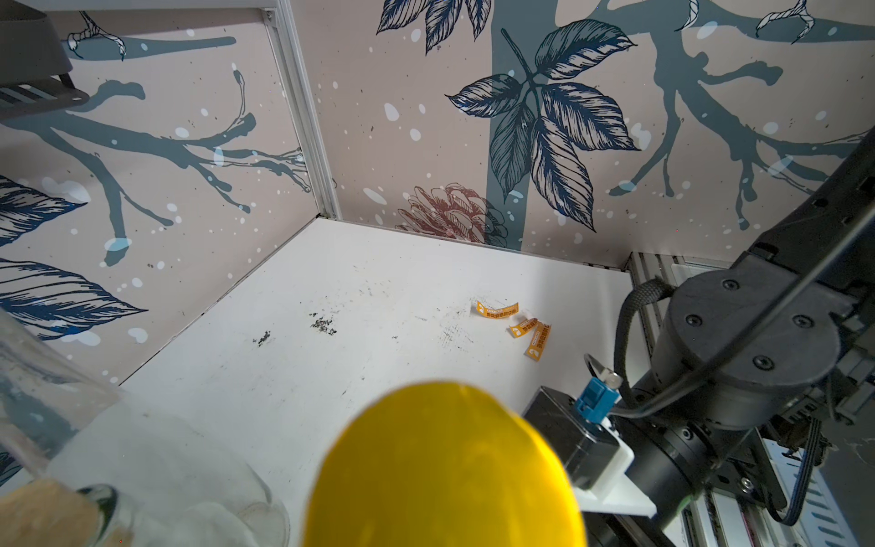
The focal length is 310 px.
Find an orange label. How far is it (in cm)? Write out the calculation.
Location: (493, 314)
Edge pixels: (477, 309), (518, 311)
Apparent span = sqrt((518 - 477)^2 + (311 - 309)^2) = 41 px
Physical span: about 6.7 cm
Depth = focal length * physical span / apparent span = 310 * 6.7 / 41 = 50.7 cm
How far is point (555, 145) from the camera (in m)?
0.546
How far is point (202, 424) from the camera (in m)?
0.392
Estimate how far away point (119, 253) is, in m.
0.445
